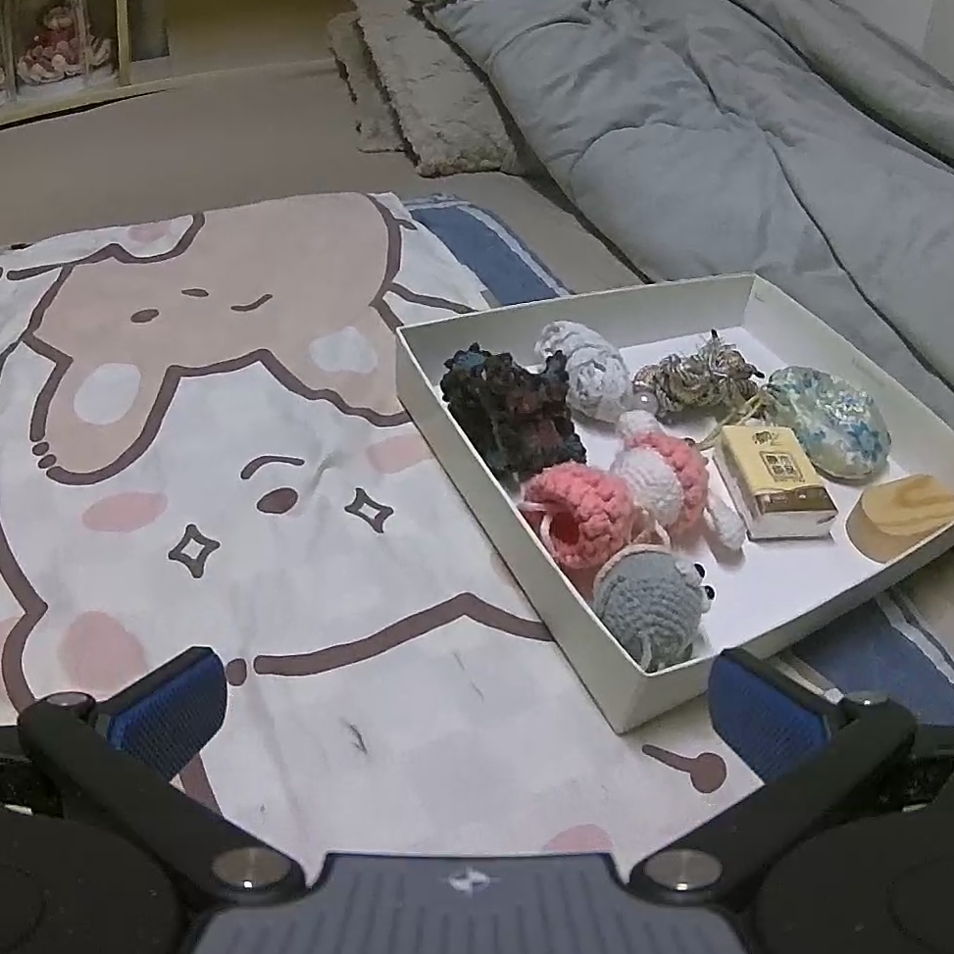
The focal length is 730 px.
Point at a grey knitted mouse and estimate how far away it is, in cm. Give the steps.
Position in the image: (651, 598)
Edge pixels: (615, 555), (692, 642)
Size in pixels = √((692 - 615)² + (642 - 555)²) = 116 px
Actual size ≈ 5.3 cm
Depth = focal length · actual size / size in pixels = 730 · 5.3 / 116 = 33.4 cm
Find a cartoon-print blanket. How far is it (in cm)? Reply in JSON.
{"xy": [3, 478], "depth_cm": 38.0}
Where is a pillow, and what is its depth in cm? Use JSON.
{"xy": [455, 125], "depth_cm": 81.1}
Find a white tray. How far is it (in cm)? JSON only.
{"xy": [776, 593], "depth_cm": 36.9}
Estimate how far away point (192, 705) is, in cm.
11.9
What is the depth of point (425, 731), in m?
0.300
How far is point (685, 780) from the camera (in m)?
0.285
